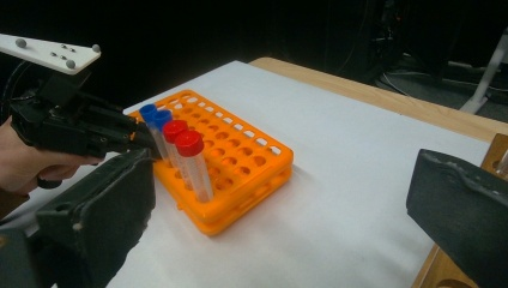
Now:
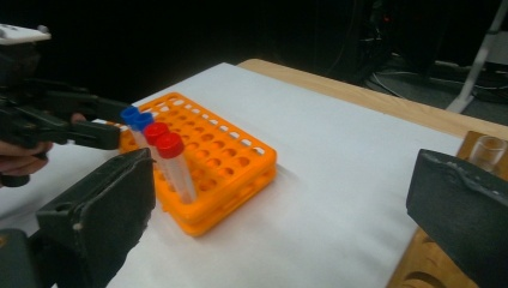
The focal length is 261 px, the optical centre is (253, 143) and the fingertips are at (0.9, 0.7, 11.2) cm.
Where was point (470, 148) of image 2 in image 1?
[500, 152]
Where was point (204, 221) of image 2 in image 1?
[220, 220]
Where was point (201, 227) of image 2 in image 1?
[217, 226]
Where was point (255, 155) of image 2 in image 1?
[271, 154]
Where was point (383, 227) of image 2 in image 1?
[402, 230]
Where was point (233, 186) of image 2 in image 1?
[249, 186]
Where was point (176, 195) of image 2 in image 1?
[193, 193]
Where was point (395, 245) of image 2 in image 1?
[416, 249]
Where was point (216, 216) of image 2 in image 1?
[232, 216]
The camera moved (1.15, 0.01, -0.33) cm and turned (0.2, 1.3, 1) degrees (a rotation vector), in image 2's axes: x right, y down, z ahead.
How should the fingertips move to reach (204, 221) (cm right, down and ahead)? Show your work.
In image 1: (220, 220)
Lens distortion: small
Without the rotation = (220, 220) rotated by (-0.2, -1.3, -1) degrees = (215, 222)
Shift in x = 215 - 204 = 11 px
Pixels from centre = 215 - 253 = -38 px
Depth = (focal length × move right - pixels from centre × move ahead) / shift = (261 × 1.15 - (-38) × (-0.33)) / 11 = (300.15 - 12.54) / 11 = 287.61 / 11 = 26.1 cm
Right of the camera = (x - centre x) × depth / focal length = (204 - 253) × 26.1 / 261 = -4.9 cm
Down from the camera = (y - centre y) × depth / focal length = (221 - 143) × 26.1 / 261 = 7.8 cm
Offset = (right, down, depth) - fingertips = (-4.9, 7.8, 26.1) - (0.9, 0.7, 11.2) = (-5.8, 7.1, 14.9) cm
Is that point where the fingertips would close? no
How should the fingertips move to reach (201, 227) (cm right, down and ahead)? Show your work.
In image 1: (217, 226)
Lens distortion: small
Without the rotation = (217, 226) rotated by (-0.2, -1.3, -1) degrees = (212, 228)
Shift in x = 212 - 201 = 11 px
Pixels from centre = 212 - 253 = -41 px
Depth = (focal length × move right - pixels from centre × move ahead) / shift = (261 × 1.15 - (-41) × (-0.33)) / 11 = (300.15 - 13.53) / 11 = 286.62 / 11 = 26.1 cm
Right of the camera = (x - centre x) × depth / focal length = (201 - 253) × 26.1 / 261 = -5.2 cm
Down from the camera = (y - centre y) × depth / focal length = (227 - 143) × 26.1 / 261 = 8.4 cm
Offset = (right, down, depth) - fingertips = (-5.2, 8.4, 26.1) - (0.9, 0.7, 11.2) = (-6.1, 7.7, 14.9) cm
Is that point where the fingertips would close? no
